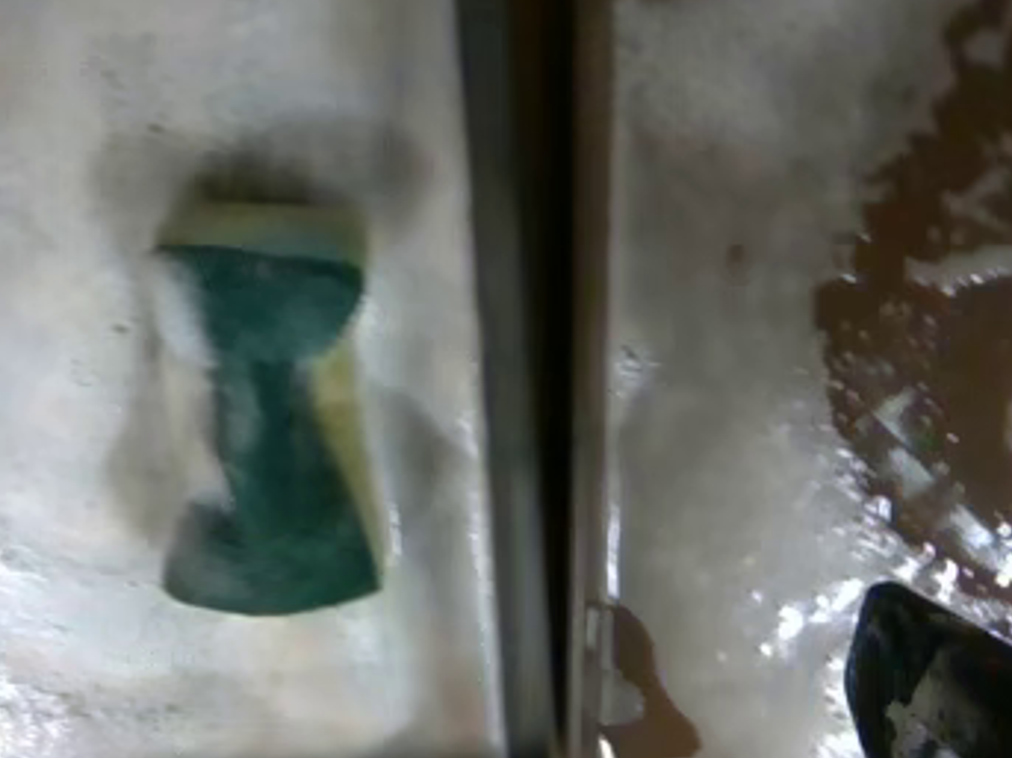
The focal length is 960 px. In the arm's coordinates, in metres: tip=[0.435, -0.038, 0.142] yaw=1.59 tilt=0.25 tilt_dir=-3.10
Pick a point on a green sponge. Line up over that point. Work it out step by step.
Green sponge: pixel (261, 261)
Going straight down, the gripper lands at: (385, 319)
Offset right in the picture ≈ -0.026 m
Offset up in the picture ≈ 0.019 m
Picture right, in the arm's axes = (cos(yaw), sin(yaw)) = (cos(1.59), sin(1.59)) = (-0.019, 1.000)
Picture up, in the arm's axes = (-sin(yaw), cos(yaw)) = (-1.000, -0.019)
Move = offset right × picture right + offset up × picture up = -0.026 × (-0.019, 1.000) + 0.019 × (-1.000, -0.019) = (-0.019, -0.026) m
Goal = tip + move = (0.435, -0.038) + (-0.019, -0.026) = (0.416, -0.064) m
Length of the move = √((-0.019)² + (-0.026)²) = 0.032 m
Already lined up (within 0.02 m)? 0.032 ≥ 0.02, so no
